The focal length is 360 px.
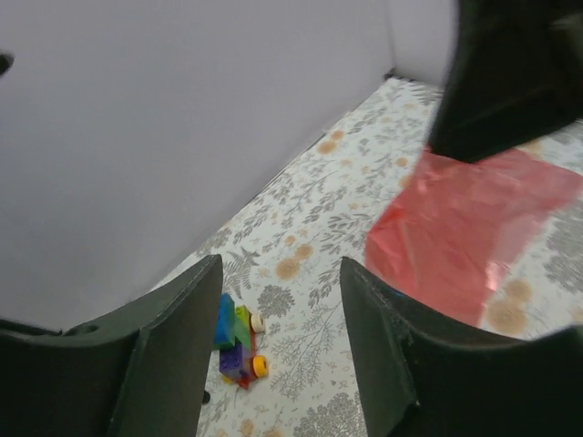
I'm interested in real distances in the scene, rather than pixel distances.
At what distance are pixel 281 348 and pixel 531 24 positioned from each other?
0.462 metres

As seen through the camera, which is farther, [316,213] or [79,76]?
[316,213]

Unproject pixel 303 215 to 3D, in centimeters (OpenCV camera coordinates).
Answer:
(3.6, -1.2, 65.6)

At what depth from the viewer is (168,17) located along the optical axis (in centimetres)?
49.9

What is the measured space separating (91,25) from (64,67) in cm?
6.3

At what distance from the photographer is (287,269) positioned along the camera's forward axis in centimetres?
59.3

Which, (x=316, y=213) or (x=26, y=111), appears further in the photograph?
(x=316, y=213)

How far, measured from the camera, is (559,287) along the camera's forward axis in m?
0.446

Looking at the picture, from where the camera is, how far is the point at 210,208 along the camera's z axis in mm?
692

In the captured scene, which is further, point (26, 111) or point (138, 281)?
point (138, 281)

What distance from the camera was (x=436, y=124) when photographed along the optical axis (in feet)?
0.659

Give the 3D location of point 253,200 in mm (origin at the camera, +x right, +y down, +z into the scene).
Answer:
(-62, -42, 721)

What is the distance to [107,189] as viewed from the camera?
21.52 inches

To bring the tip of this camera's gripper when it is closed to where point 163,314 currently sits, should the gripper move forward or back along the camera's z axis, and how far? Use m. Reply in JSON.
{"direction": "back", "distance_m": 0.065}

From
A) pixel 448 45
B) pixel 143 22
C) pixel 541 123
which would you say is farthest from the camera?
pixel 448 45

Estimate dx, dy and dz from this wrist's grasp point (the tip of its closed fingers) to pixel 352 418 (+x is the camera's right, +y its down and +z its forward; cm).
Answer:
(8.4, 22.1, 28.2)

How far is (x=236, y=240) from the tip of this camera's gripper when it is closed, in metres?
0.528

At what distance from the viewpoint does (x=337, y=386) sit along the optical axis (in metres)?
0.458

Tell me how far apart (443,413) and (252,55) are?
637 millimetres

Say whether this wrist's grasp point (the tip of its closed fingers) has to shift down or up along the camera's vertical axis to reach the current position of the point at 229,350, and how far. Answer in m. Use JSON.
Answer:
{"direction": "down", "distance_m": 0.148}

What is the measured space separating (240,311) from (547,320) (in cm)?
39.3

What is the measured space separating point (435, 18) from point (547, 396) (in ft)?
2.698

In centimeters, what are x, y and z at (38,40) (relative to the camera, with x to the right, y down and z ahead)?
(-29.3, -21.6, 42.1)

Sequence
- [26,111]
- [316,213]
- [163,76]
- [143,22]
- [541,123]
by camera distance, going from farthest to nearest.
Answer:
[316,213] > [163,76] > [143,22] > [26,111] > [541,123]

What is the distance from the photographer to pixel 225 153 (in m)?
0.658

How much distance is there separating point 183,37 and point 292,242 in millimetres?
363

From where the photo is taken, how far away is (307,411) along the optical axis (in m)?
0.451
